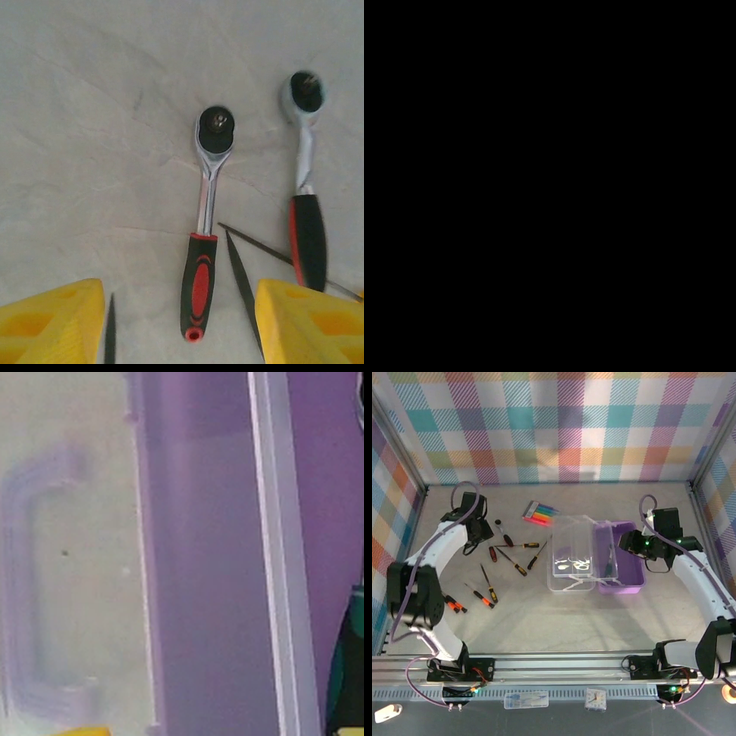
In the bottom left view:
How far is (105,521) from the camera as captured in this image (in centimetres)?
31.8

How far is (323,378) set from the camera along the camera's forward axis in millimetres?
259

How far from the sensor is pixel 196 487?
208mm

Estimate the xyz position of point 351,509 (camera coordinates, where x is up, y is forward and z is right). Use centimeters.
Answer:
(1.7, 25.3, 6.4)

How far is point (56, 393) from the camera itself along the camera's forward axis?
0.335 metres

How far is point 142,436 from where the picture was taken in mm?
219

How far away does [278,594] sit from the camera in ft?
0.542

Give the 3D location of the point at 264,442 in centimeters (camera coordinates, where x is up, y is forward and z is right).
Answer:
(2.8, 16.7, 2.1)

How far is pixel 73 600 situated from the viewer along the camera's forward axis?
32.8cm

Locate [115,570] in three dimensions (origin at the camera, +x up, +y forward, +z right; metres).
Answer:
(-0.007, 0.314, -0.030)

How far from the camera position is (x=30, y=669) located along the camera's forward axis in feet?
1.125

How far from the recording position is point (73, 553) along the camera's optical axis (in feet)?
1.077
